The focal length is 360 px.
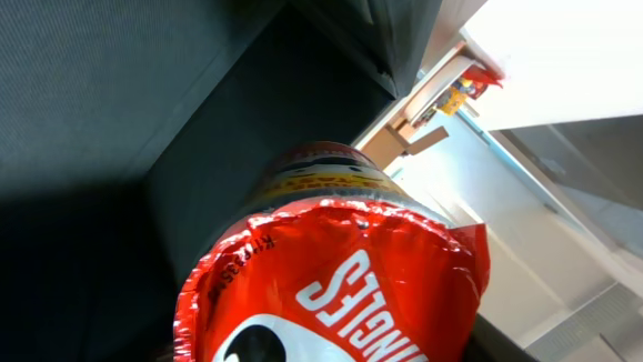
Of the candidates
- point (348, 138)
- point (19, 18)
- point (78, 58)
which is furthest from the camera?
point (348, 138)

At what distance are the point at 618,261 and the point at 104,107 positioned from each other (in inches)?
121.55

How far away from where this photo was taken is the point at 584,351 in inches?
102.42

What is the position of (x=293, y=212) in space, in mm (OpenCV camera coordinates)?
(-5, 6, 69)

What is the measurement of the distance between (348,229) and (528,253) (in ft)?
10.73

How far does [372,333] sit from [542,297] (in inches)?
132.81

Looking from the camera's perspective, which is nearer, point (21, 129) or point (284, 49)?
point (21, 129)

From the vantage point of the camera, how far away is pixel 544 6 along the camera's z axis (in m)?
0.64

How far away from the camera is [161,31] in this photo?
13.9 centimetres

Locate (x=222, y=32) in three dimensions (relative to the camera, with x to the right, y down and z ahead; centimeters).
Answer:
(-4.7, -7.0, 16.9)

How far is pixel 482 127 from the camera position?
209.9 centimetres

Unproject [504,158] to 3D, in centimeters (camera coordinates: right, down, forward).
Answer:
(140.9, -17.6, 277.4)

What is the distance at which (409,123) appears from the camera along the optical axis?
1.26m

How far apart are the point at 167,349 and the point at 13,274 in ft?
0.49

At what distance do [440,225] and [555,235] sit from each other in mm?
3267

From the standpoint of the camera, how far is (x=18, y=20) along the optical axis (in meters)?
0.10

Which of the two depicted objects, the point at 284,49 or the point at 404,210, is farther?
the point at 284,49

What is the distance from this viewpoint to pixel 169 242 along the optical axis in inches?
8.64

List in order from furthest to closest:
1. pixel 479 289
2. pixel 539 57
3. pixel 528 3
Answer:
pixel 539 57 > pixel 528 3 > pixel 479 289

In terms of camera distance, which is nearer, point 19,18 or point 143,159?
point 19,18

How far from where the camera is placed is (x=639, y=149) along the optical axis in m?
1.10

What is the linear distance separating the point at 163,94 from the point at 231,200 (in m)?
0.07

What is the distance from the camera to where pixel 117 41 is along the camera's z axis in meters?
0.13
